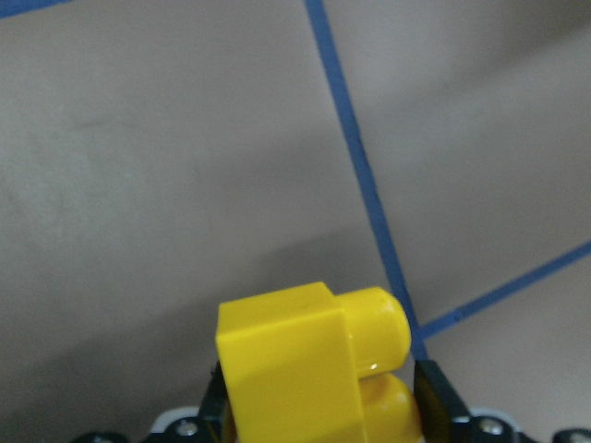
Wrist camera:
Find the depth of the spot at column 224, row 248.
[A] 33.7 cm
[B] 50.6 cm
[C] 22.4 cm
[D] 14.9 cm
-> [C] 22.4 cm
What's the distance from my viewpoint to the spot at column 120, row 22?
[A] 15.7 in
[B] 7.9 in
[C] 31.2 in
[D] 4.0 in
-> [B] 7.9 in
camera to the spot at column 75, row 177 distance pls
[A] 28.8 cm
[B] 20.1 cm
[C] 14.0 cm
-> [B] 20.1 cm
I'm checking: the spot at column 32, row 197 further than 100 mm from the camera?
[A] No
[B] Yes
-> [B] Yes
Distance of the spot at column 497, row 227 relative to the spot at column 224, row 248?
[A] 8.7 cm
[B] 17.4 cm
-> [B] 17.4 cm
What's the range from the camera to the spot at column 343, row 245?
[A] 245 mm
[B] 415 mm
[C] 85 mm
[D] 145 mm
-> [A] 245 mm
